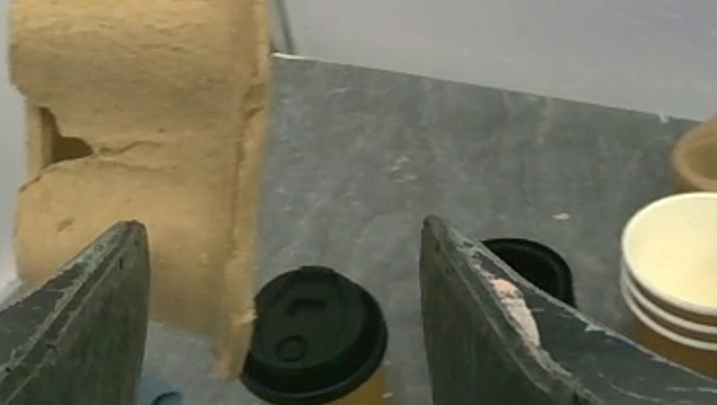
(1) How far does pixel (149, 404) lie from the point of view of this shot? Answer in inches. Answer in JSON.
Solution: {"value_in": 22.3}
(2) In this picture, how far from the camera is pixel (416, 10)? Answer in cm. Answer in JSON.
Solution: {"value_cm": 83.7}
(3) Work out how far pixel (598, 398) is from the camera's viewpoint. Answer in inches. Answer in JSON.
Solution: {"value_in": 3.0}
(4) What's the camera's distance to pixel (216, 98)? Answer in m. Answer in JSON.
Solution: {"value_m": 0.146}
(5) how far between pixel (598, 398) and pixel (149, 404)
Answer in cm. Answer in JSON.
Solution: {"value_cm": 52.8}
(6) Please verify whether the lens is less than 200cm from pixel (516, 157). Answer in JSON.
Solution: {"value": true}
